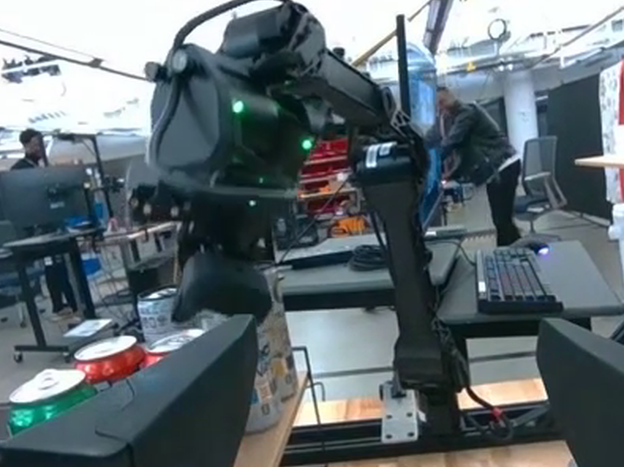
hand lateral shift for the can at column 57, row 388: left: 23.7 centimetres
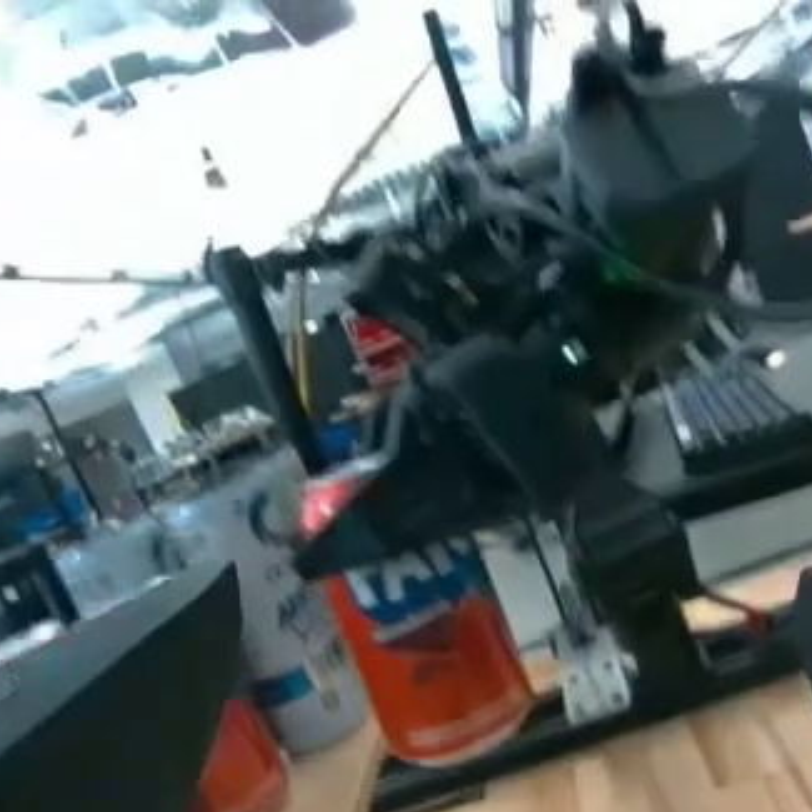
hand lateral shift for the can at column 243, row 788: left: 10.7 centimetres
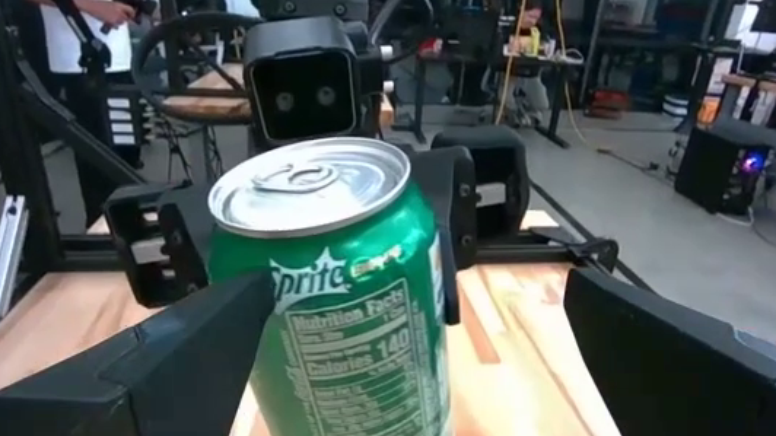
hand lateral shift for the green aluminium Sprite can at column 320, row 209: left: 2.5 centimetres
